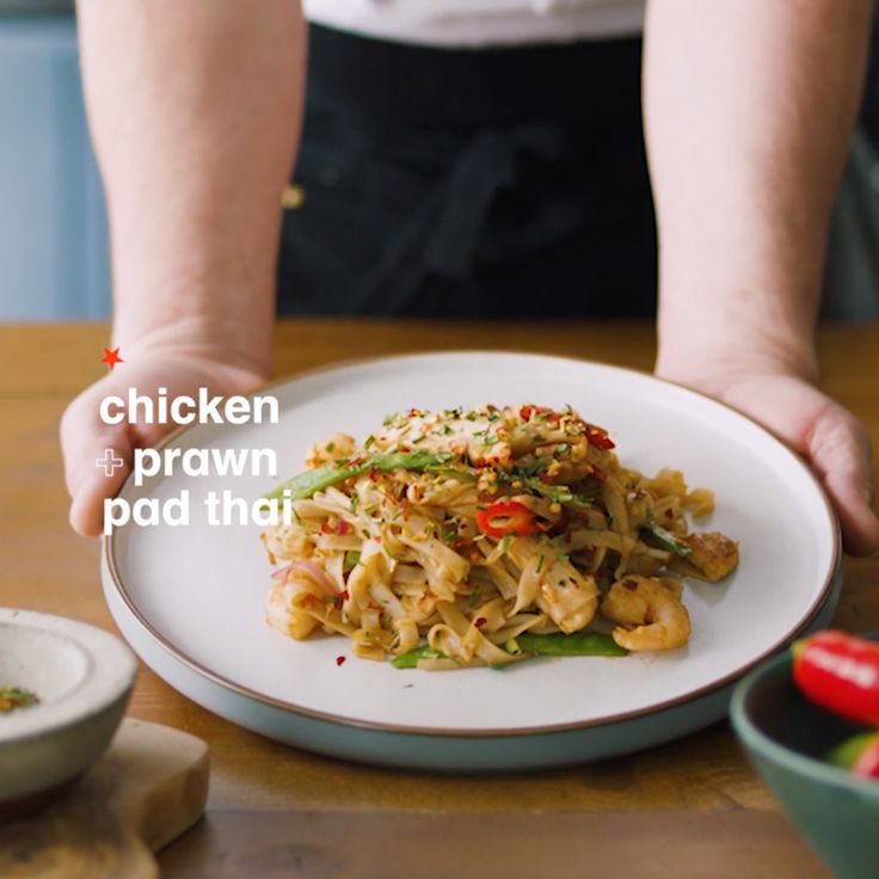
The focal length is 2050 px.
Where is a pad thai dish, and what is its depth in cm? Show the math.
Location: (487, 541)
Endpoints: (265, 538), (735, 545)
Apparent size = sqrt((735 - 265)^2 + (545 - 538)^2) = 470 px
Real size: about 17.5 cm
Depth = focal length * real size / apparent size = 2050 * 17.5 / 470 = 76.3 cm
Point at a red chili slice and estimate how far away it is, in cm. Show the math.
Location: (506, 520)
Endpoints: (477, 518), (533, 520)
Apparent size = sqrt((533 - 477)^2 + (520 - 518)^2) = 56 px
Real size: about 2.1 cm
Depth = focal length * real size / apparent size = 2050 * 2.1 / 56 = 76.9 cm
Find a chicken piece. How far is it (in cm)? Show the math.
Location: (712, 554)
Endpoints: (678, 538), (733, 567)
Apparent size = sqrt((733 - 678)^2 + (567 - 538)^2) = 62 px
Real size: about 2.4 cm
Depth = focal length * real size / apparent size = 2050 * 2.4 / 62 = 79.4 cm
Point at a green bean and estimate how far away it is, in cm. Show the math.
Location: (348, 471)
Endpoints: (266, 495), (453, 456)
Apparent size = sqrt((453 - 266)^2 + (495 - 456)^2) = 191 px
Real size: about 7.3 cm
Depth = focal length * real size / apparent size = 2050 * 7.3 / 191 = 78.4 cm
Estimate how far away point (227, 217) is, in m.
1.026
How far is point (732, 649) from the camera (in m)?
0.730
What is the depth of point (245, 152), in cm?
104.2
